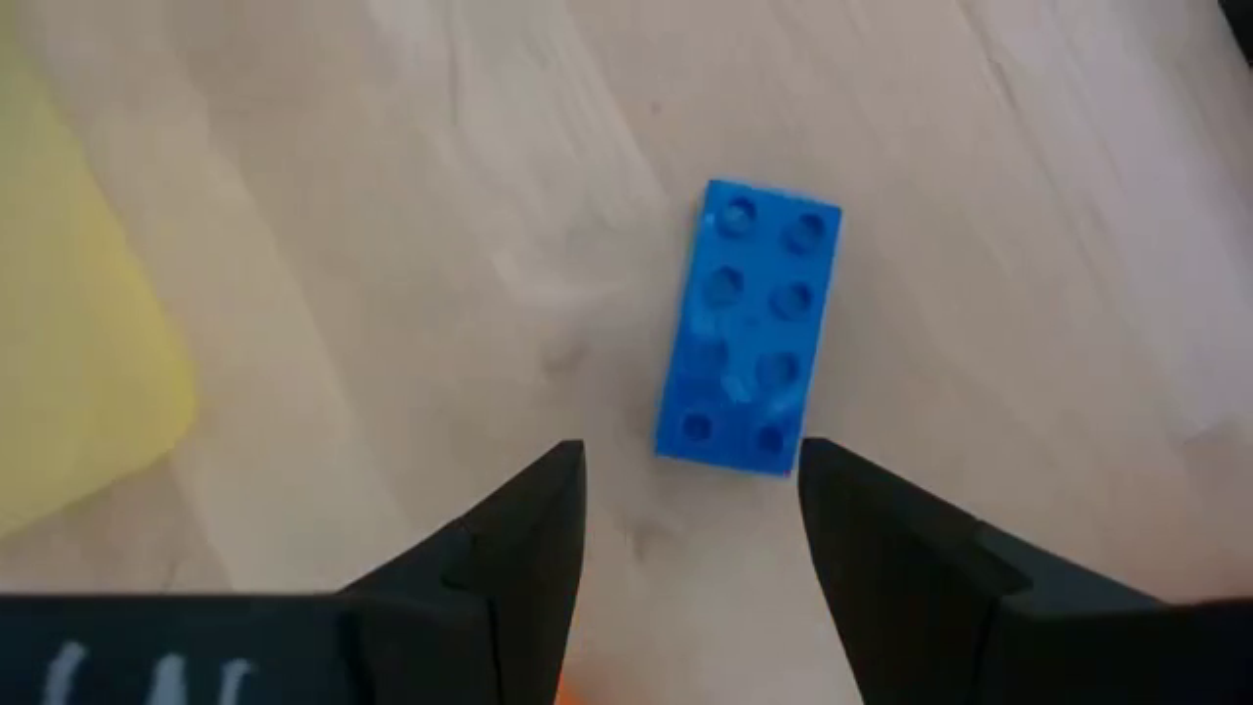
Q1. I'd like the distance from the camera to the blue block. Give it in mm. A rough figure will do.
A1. Depth: 140 millimetres.

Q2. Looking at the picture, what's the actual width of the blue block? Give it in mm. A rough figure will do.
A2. 31 millimetres

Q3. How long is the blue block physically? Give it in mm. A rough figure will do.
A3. 61 millimetres end to end.

